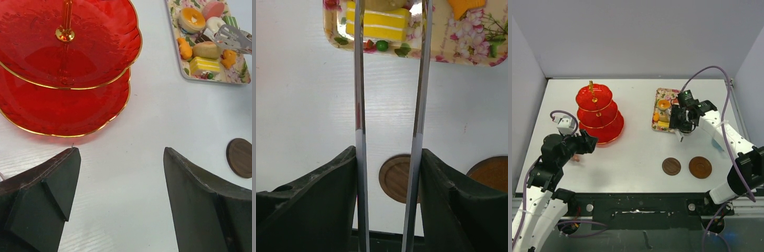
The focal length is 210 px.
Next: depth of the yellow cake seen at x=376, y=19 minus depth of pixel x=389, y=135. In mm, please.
-84
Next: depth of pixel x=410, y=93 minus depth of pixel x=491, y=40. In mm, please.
46
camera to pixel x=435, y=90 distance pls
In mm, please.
258
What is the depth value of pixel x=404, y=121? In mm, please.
285
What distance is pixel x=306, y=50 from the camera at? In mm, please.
277
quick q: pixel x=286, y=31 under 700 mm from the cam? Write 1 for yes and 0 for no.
1
